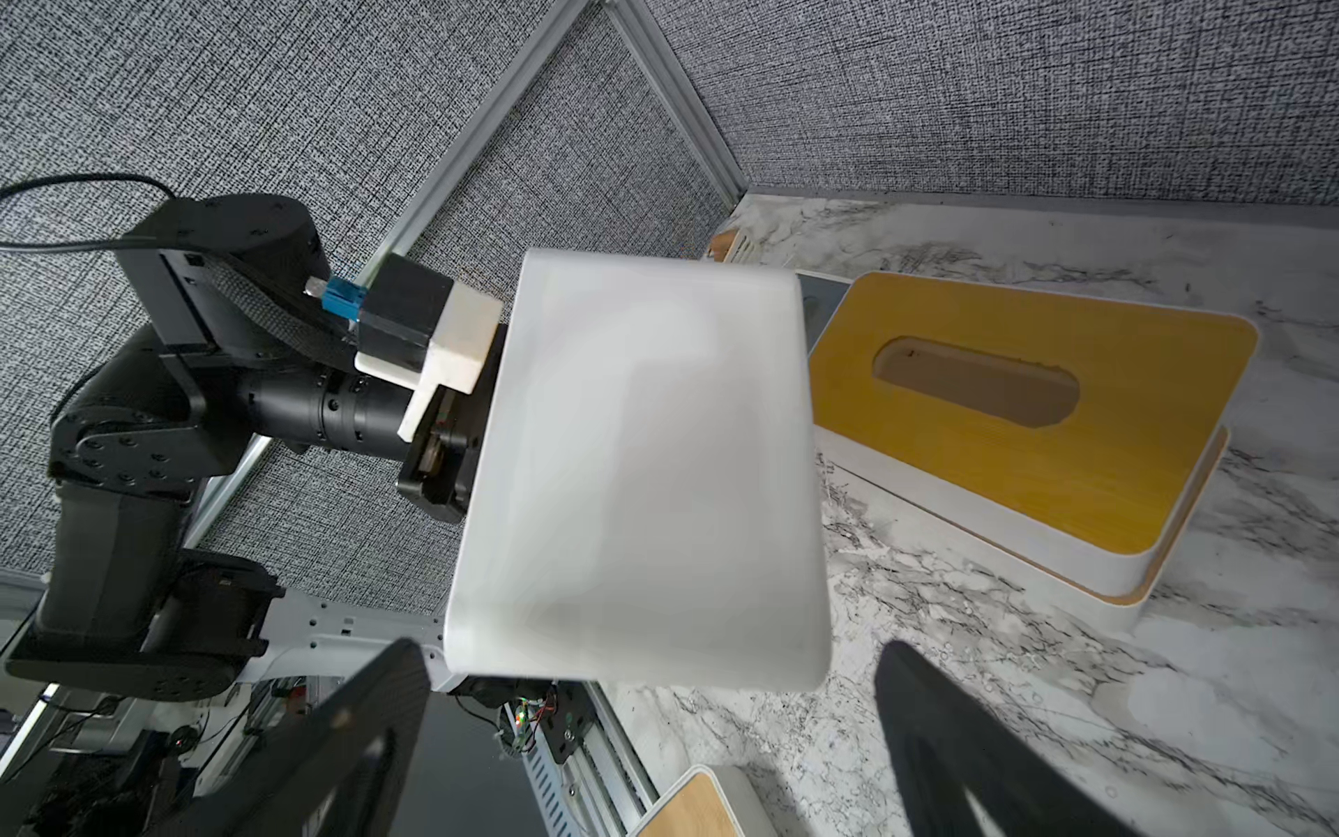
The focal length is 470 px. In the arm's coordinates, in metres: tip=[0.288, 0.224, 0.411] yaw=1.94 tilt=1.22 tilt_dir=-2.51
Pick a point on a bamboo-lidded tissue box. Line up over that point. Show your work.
Bamboo-lidded tissue box: at (1029, 411)
Spot straight below the gripper: (724, 696)
Error right in the picture ≈ 0.114 m
Error up in the picture ≈ 0.144 m
Picture right, in the arm's axes = (cos(yaw), sin(yaw)) = (cos(1.94), sin(1.94)) = (-0.361, 0.933)
Picture up, in the arm's axes = (-sin(yaw), cos(yaw)) = (-0.933, -0.361)
Move = error right × picture right + error up × picture up = 0.114 × (-0.361, 0.933) + 0.144 × (-0.933, -0.361) = (-0.176, 0.054) m
Goal = tip + move = (0.288, 0.224) + (-0.176, 0.054) = (0.112, 0.278) m
Distance to move = √((-0.176)² + 0.054²) = 0.184 m
Lined up before the move (within 0.02 m)? 0.184 ≥ 0.02, so no
